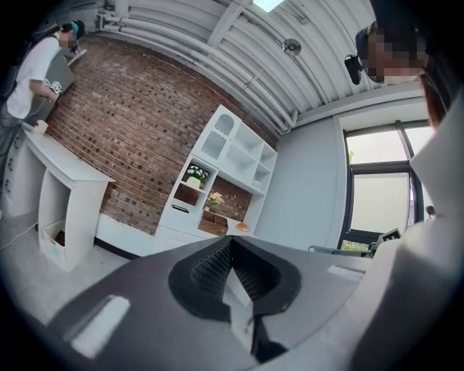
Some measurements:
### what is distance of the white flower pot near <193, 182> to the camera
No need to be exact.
952 millimetres

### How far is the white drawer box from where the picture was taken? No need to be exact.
492 millimetres

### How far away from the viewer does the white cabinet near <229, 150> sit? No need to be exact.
1262 millimetres

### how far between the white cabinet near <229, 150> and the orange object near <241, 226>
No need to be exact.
940 millimetres

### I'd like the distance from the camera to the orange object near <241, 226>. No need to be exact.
1297 millimetres

